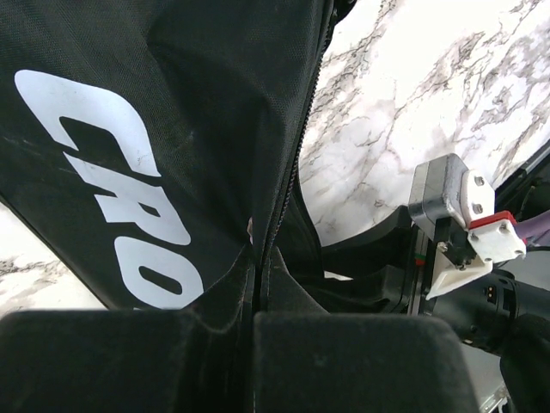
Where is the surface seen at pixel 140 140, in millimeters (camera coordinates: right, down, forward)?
(-82, -42, 202)

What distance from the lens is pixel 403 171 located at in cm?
35.5

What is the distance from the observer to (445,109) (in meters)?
0.352

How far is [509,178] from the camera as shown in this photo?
0.461m

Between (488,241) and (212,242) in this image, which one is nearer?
(488,241)

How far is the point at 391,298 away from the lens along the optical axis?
0.204 m

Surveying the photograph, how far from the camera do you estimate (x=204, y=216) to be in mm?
228

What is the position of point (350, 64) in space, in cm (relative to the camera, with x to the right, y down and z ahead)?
(6.1, -12.1, 28.0)

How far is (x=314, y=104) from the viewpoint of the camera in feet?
0.910

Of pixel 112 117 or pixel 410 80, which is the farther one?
pixel 410 80

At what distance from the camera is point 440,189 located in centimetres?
16.8

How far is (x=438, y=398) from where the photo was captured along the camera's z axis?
1.14 inches

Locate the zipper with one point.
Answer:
(298, 148)

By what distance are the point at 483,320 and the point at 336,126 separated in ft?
0.605

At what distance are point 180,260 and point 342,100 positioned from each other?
187 millimetres

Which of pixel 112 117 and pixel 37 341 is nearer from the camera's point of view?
pixel 37 341

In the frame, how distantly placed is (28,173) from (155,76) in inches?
3.70

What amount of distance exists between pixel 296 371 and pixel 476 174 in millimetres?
186
